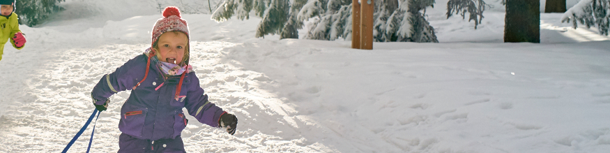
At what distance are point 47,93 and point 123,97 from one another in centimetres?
96

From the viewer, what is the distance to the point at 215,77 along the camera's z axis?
330 inches

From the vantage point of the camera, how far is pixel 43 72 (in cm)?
927

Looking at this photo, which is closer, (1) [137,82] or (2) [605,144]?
(1) [137,82]

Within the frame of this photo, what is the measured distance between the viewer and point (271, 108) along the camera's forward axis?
22.4 feet

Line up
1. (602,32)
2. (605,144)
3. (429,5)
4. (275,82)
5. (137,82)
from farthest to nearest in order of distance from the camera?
(429,5)
(602,32)
(275,82)
(605,144)
(137,82)

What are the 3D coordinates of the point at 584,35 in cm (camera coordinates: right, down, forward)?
(534, -79, 1461)

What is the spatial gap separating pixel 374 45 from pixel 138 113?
7819 millimetres

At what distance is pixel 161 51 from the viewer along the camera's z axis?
3671mm

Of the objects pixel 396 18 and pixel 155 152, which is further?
pixel 396 18

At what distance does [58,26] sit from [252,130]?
15440mm

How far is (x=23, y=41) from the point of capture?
615 cm

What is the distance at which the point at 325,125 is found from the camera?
6.42 m

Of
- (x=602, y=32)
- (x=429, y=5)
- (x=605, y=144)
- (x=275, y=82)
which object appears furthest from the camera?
(x=429, y=5)

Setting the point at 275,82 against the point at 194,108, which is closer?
the point at 194,108

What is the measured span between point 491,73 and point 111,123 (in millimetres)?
4089

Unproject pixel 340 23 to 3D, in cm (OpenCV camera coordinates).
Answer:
(59, -90, 1230)

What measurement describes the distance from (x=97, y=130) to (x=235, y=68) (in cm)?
306

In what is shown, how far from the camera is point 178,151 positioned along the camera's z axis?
373cm

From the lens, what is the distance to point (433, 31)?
503 inches

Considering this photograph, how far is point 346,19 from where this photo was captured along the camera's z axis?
1232 cm

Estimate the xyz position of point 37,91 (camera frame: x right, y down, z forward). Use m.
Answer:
(-3.10, 0.17, 8.00)

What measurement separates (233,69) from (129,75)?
208 inches
